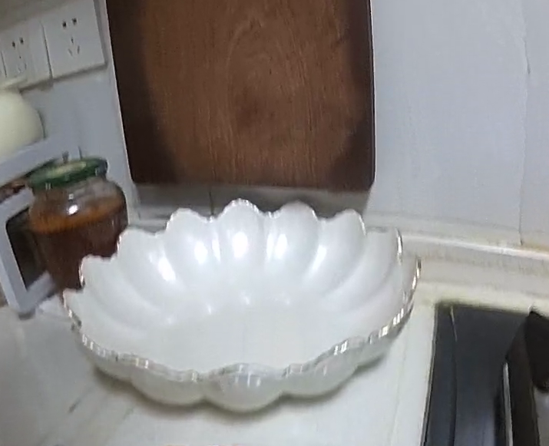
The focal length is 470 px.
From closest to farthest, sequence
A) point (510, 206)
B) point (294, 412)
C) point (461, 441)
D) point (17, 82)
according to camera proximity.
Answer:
point (461, 441) → point (294, 412) → point (510, 206) → point (17, 82)

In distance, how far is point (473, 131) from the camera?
16.68 inches

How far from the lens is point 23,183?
0.468m

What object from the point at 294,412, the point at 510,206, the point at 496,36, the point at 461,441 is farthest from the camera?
the point at 510,206

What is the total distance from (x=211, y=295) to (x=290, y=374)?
0.683 feet

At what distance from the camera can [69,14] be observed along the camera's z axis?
499 mm

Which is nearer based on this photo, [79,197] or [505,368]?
[505,368]

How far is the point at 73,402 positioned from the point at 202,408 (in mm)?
107

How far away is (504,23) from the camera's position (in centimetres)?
37.5

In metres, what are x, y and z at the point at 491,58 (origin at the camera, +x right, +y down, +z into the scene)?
(0.199, -0.163, 0.392)

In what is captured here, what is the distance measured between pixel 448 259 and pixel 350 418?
9.01 inches

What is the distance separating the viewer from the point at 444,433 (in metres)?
0.274

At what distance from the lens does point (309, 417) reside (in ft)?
0.987

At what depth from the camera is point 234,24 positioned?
42.9 cm

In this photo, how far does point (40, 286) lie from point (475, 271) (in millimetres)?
463

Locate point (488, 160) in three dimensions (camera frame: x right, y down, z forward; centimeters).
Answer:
(20.6, -7.1, 42.8)

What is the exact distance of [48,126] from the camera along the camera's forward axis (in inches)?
22.66

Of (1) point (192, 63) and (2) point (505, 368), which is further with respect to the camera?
(1) point (192, 63)

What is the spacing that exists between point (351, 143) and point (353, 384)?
217mm

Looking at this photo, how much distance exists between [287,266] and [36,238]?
253mm

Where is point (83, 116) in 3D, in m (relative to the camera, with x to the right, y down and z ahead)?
(-0.232, -0.144, 0.555)

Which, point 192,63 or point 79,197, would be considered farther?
point 192,63

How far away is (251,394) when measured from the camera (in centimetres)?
26.6
